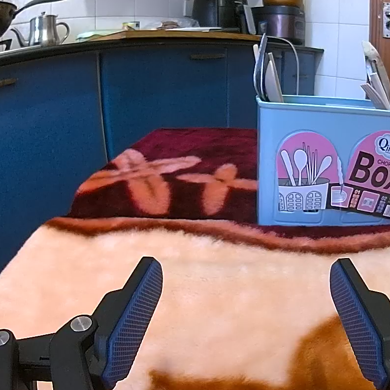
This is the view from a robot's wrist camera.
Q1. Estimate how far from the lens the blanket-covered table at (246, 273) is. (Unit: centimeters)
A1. 20.0 centimeters.

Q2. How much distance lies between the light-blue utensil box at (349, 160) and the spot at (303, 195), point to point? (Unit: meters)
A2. 0.049 meters.

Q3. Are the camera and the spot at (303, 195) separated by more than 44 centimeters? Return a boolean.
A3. False

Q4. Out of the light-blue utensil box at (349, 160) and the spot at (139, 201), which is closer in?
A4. The light-blue utensil box at (349, 160).

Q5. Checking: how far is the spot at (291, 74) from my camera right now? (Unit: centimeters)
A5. 124.6 centimeters.

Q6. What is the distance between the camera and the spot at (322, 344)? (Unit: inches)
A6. 5.6 inches.

